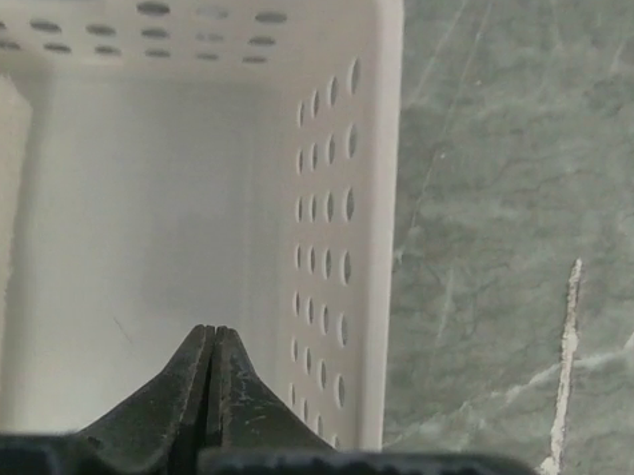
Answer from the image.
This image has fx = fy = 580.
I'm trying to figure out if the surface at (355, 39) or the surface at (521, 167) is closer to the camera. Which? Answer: The nearer one is the surface at (355, 39).
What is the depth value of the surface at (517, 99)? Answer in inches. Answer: The surface at (517, 99) sits about 8.9 in away.
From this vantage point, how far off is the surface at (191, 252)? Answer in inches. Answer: About 7.8 in.
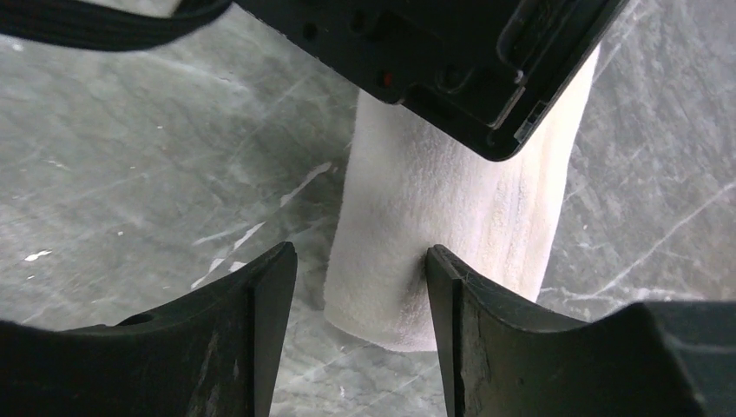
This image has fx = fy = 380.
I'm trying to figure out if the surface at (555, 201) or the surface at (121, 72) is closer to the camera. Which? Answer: The nearer one is the surface at (121, 72).
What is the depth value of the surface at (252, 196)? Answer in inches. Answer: The surface at (252, 196) sits about 6.7 in away.
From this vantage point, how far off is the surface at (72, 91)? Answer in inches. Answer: About 5.5 in.
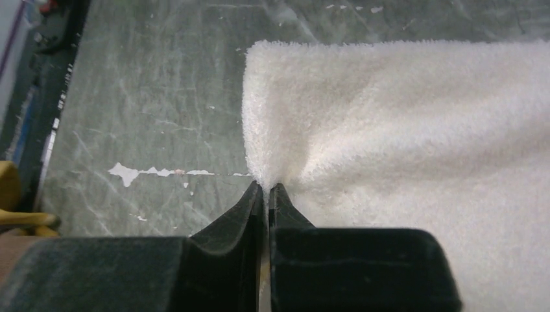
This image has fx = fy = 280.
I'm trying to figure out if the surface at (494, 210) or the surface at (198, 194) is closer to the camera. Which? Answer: The nearer one is the surface at (494, 210).
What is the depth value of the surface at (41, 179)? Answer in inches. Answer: The surface at (41, 179) sits about 11.4 in away.
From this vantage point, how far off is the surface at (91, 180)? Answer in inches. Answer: About 9.9 in.
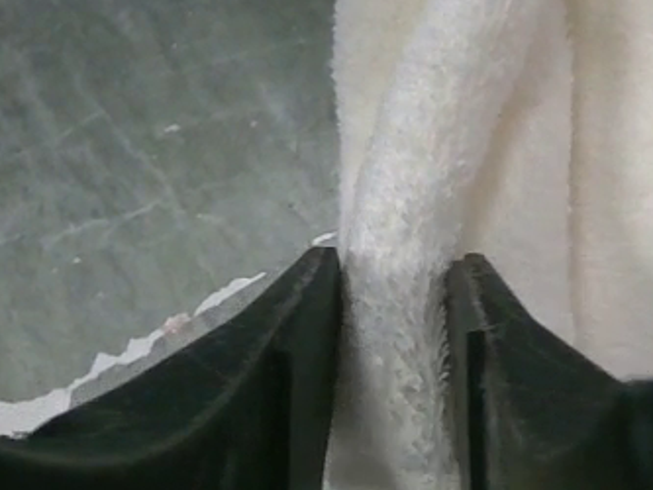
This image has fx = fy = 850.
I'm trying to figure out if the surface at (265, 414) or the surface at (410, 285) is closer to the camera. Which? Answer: The nearer one is the surface at (265, 414).
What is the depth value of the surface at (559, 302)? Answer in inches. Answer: The surface at (559, 302) sits about 6.5 in away.
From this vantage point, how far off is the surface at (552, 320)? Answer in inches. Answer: About 6.5 in.
